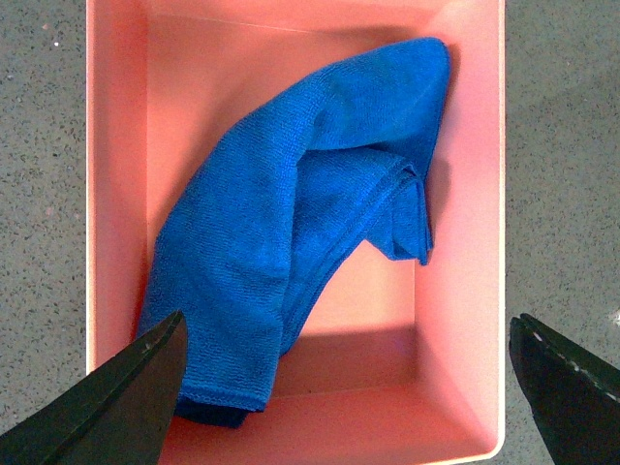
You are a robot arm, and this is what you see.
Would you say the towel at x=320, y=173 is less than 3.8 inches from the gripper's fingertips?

no

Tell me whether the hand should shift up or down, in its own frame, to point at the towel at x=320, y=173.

down

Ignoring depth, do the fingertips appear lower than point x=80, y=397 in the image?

no

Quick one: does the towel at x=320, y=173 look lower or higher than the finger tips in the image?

higher

